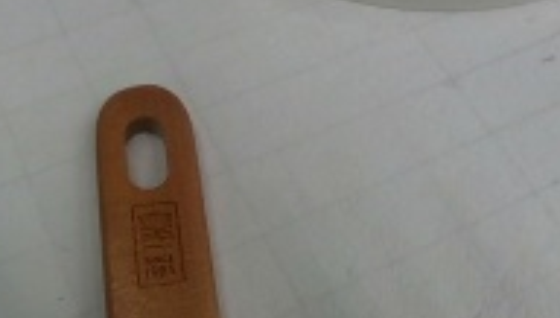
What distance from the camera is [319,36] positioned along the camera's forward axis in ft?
0.618

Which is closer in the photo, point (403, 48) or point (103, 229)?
point (103, 229)

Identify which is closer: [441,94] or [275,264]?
[275,264]

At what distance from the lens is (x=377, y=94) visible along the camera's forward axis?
18.2 centimetres

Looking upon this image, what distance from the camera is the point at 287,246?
157 millimetres

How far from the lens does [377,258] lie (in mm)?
159

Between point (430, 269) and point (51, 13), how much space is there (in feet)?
0.409

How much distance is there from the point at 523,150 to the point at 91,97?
11.8cm

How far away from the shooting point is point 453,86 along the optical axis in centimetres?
18.8

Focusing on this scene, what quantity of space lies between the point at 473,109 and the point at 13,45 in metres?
0.130

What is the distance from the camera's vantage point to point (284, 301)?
0.150 meters

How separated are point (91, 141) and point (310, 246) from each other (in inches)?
2.44

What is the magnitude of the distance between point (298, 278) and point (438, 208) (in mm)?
42

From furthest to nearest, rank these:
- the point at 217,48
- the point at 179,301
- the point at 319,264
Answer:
the point at 217,48 > the point at 319,264 > the point at 179,301

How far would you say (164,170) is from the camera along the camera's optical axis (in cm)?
15.8

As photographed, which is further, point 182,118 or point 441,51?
point 441,51

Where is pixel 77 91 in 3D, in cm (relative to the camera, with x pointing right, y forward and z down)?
(-5.5, 16.7, -1.8)

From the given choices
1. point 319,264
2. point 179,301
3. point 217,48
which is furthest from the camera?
point 217,48

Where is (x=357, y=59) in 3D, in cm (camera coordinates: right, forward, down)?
(2.2, 18.7, -2.8)

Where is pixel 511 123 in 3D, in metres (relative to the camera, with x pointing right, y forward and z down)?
(0.064, 0.185, -0.010)

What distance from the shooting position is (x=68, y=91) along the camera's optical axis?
166mm

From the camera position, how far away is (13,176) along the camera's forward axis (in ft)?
0.500
